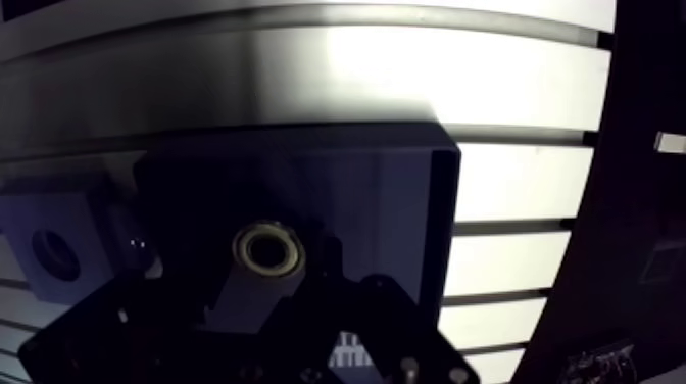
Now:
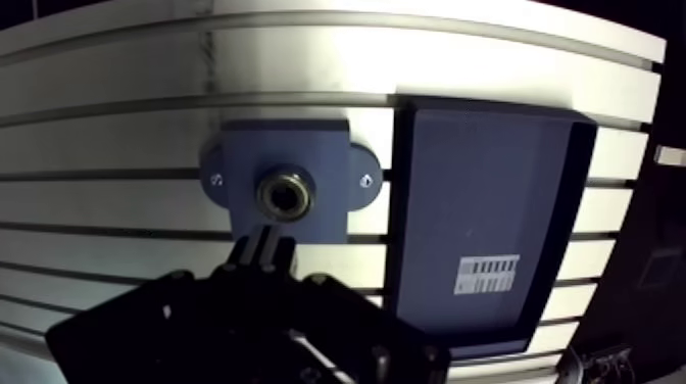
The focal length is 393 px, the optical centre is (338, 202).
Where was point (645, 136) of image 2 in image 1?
[589, 150]
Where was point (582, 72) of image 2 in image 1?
[451, 58]
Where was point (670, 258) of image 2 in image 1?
[673, 251]
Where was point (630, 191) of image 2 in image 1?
[568, 236]
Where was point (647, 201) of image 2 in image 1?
[647, 192]
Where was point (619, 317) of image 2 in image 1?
[619, 313]
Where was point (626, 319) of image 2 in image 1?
[627, 315]
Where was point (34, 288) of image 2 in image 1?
out of view
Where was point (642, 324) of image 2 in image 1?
[645, 319]
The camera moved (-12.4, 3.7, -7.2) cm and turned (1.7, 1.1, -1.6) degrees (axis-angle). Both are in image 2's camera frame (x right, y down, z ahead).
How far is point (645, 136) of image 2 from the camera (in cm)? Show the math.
Match in image 1: (589, 150)
Lens distortion: too large to triangulate
Depth by eye: about 24.0 cm
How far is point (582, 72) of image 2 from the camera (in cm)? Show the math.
Match in image 1: (451, 58)
Lens distortion: too large to triangulate
Depth by eye: about 22.1 cm
